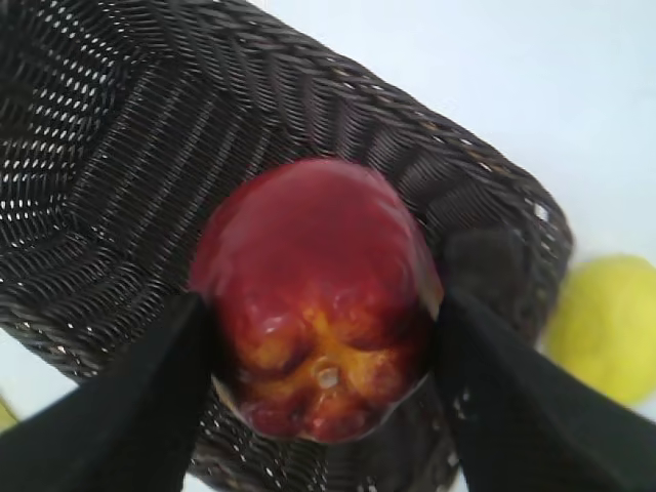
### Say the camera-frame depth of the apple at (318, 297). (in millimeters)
98 millimeters

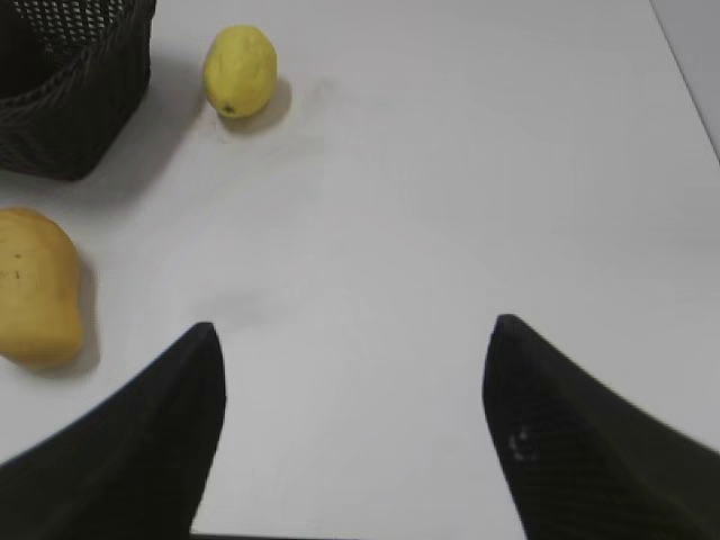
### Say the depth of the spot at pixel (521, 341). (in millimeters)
106 millimeters

